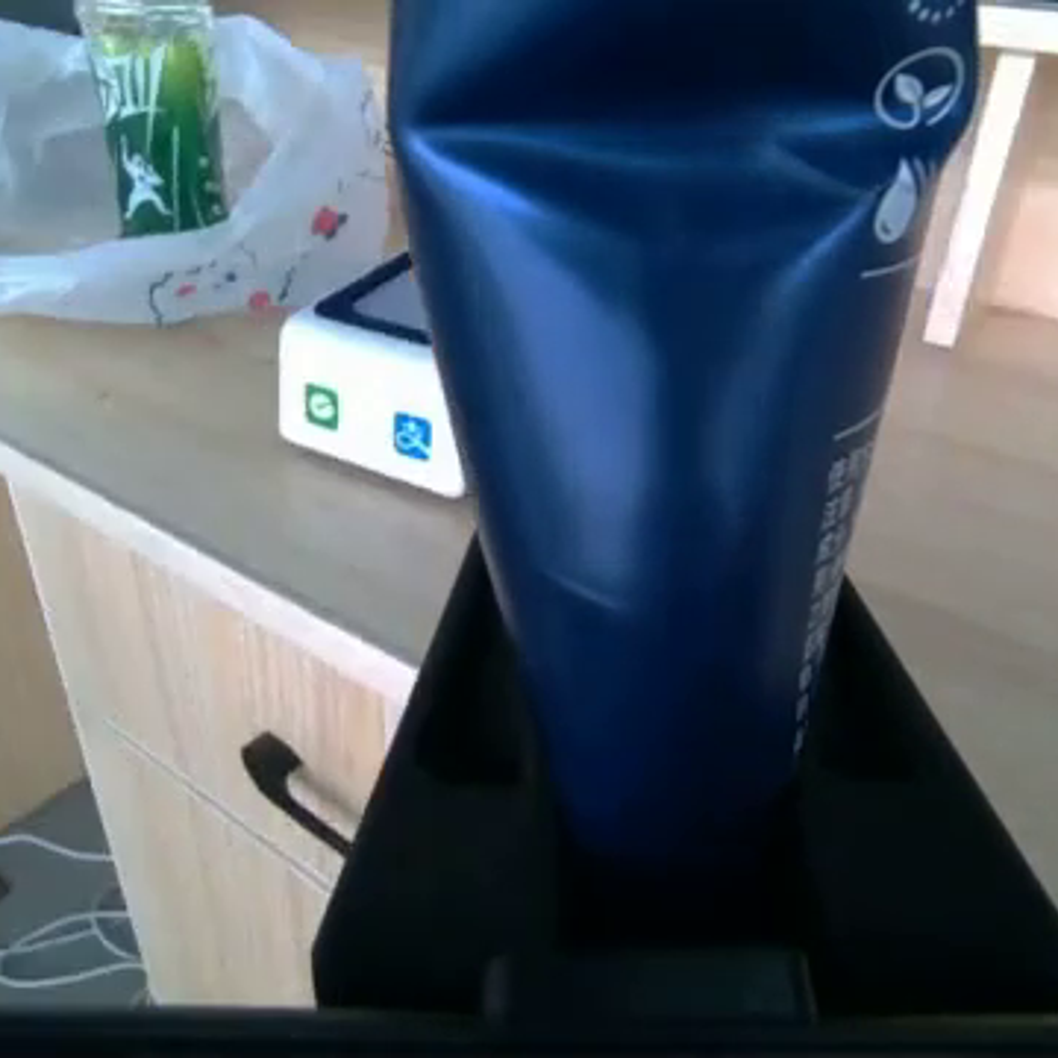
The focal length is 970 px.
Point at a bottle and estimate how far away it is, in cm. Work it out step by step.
Location: (166, 174)
Endpoints: (108, 118), (216, 112)
Apparent size = sqrt((216 - 108)^2 + (118 - 112)^2) = 108 px
True size ≈ 5.8 cm
Distance from the camera = focal length * true size / apparent size = 970 * 5.8 / 108 = 52.1 cm
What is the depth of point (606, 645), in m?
0.066
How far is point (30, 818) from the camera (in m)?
1.440
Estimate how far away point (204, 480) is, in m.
0.406
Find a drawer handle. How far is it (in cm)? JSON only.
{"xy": [274, 768], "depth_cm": 38.4}
